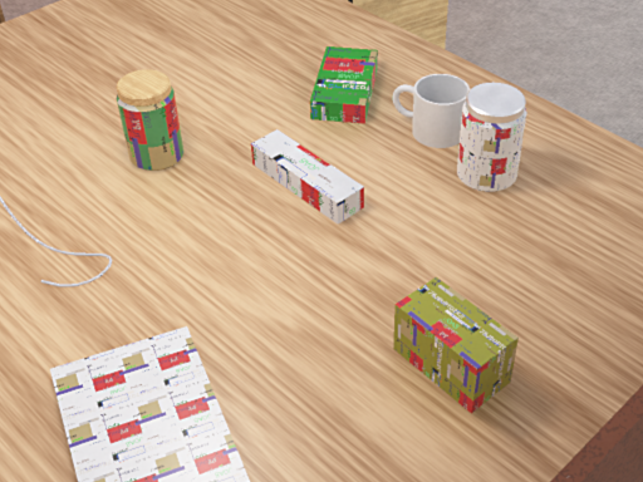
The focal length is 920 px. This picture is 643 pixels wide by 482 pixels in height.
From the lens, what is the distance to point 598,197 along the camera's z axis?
1281mm

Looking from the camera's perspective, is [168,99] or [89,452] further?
[168,99]

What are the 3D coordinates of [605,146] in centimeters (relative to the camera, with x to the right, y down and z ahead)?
(43.2, -14.4, 136.8)

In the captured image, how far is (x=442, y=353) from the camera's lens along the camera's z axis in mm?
1002

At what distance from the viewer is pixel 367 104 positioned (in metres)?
1.430

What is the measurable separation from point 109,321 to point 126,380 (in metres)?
0.113

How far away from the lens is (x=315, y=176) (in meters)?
1.270

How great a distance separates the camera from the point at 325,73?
146.6 cm

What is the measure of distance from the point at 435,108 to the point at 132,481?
682 millimetres

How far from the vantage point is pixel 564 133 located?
139.3cm

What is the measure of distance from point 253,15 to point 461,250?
2.306 ft

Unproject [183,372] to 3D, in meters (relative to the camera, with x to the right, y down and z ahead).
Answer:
(-0.156, 0.150, 1.054)

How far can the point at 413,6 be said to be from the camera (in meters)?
2.354

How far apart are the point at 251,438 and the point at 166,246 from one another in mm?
336

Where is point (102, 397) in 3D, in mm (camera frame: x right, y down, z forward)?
(-242, 174, 1032)

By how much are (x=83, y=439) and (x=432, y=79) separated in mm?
735

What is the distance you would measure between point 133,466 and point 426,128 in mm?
664

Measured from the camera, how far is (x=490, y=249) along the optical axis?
3.969ft

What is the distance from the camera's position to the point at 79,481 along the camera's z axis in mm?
953
